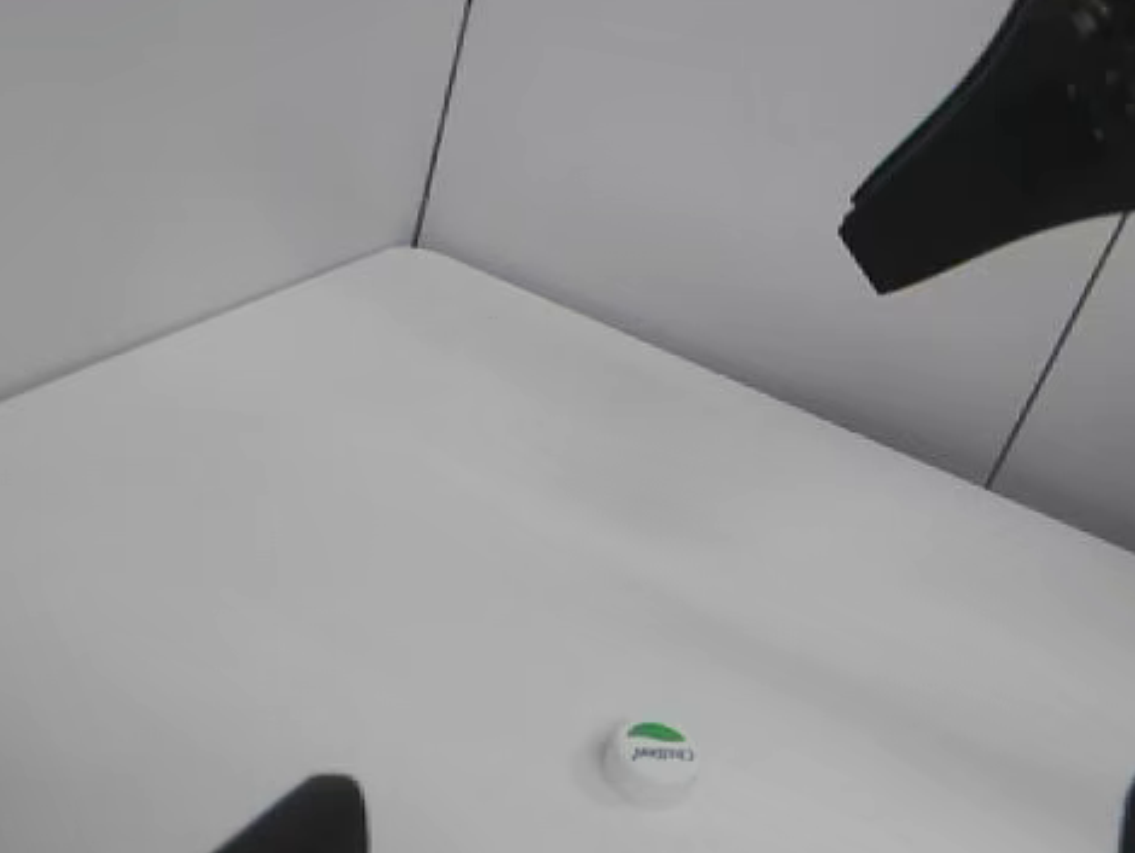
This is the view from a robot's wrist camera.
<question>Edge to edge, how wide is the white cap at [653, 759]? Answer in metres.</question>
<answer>The physical width of the white cap at [653, 759] comes out to 0.031 m.</answer>
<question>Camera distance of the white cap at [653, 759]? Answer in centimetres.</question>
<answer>From the viewpoint of this photo, the white cap at [653, 759] is 39.6 cm away.</answer>
